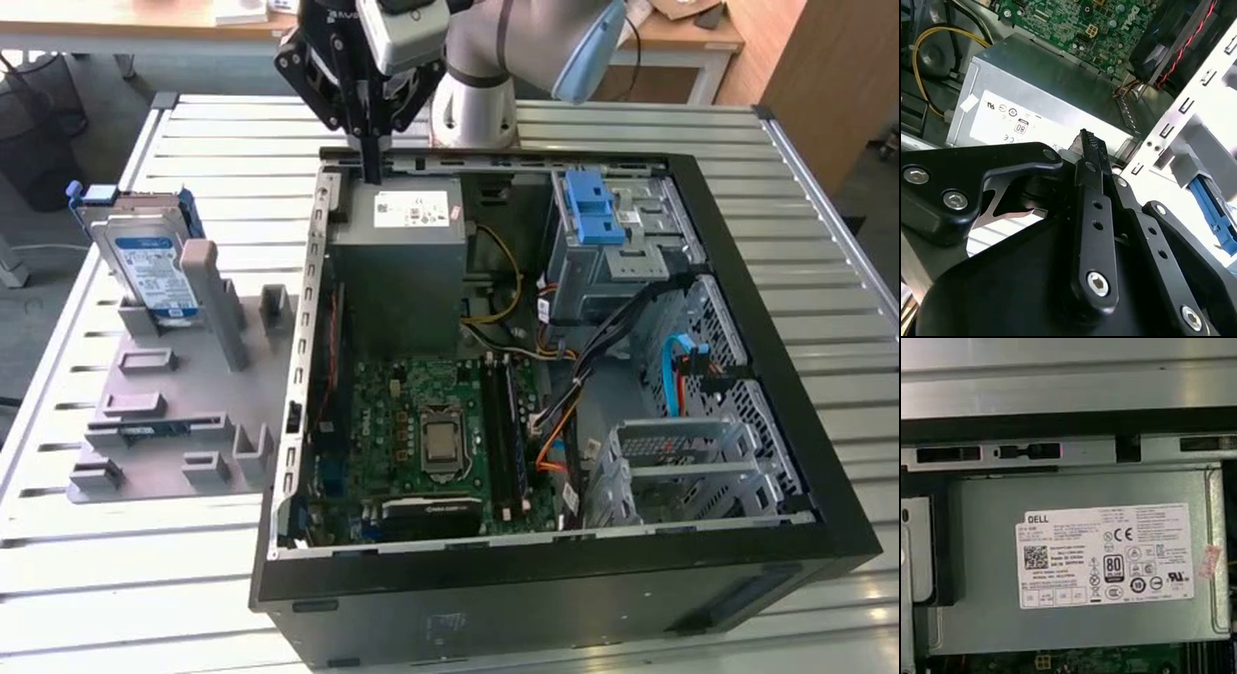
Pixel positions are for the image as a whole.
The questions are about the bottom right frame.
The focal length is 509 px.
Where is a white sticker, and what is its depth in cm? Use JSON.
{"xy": [1082, 559], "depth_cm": 22.2}
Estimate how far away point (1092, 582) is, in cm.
22.2
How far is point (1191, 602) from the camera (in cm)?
22.3
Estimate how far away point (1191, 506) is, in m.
0.224
